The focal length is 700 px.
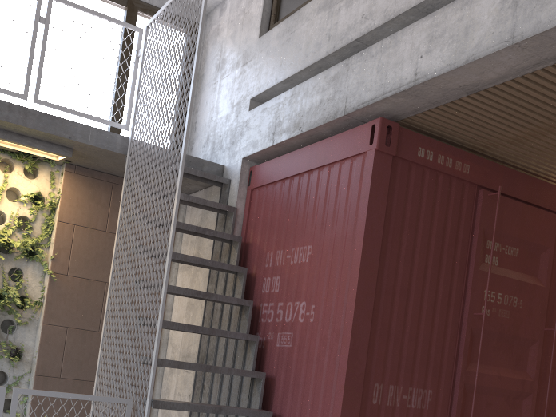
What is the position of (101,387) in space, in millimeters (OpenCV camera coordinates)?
(-1500, 1490, 5753)

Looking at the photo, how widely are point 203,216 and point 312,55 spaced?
2.06 m

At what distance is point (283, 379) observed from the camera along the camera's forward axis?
212 inches

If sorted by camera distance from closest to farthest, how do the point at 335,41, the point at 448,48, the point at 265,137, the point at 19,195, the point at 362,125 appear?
the point at 448,48 → the point at 362,125 → the point at 335,41 → the point at 265,137 → the point at 19,195

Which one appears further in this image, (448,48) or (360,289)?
(360,289)

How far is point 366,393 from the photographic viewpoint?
15.7ft

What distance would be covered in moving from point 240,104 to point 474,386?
11.3 feet

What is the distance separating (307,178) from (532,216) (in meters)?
1.85

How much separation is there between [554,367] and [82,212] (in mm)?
4623

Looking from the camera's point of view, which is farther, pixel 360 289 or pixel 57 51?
pixel 57 51

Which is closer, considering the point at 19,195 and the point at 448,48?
the point at 448,48

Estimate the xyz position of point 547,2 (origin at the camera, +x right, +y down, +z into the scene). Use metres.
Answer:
(1.38, -1.03, 3.86)

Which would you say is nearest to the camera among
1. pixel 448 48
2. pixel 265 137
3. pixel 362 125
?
pixel 448 48

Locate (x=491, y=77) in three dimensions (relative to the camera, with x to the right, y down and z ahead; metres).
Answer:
(1.27, -0.76, 4.41)

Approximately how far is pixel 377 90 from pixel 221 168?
2331mm

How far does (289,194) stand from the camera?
19.7ft

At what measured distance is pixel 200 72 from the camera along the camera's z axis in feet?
26.5

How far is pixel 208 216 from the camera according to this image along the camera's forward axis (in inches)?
278

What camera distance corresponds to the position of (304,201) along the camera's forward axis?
18.8 feet

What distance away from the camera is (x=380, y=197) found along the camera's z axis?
5.02m

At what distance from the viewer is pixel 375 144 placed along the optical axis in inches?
199

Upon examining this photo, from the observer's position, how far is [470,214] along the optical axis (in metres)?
5.48

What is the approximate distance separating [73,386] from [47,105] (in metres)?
2.64
